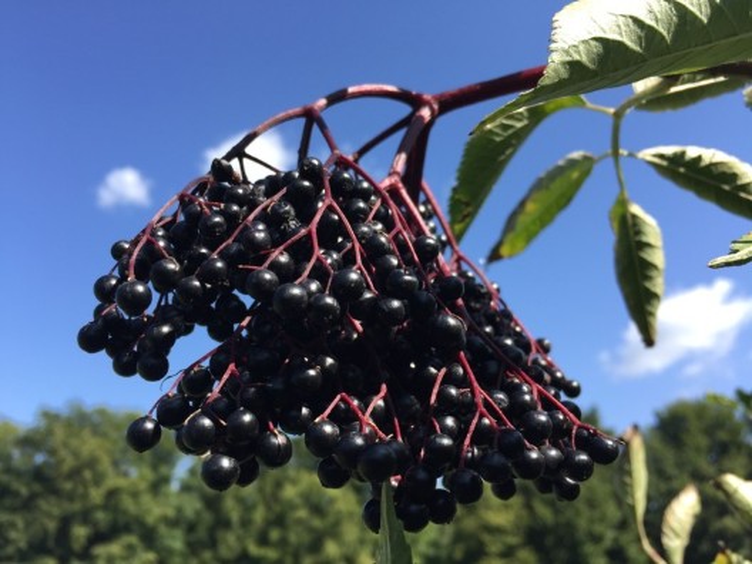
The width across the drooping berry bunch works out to 100 mm.
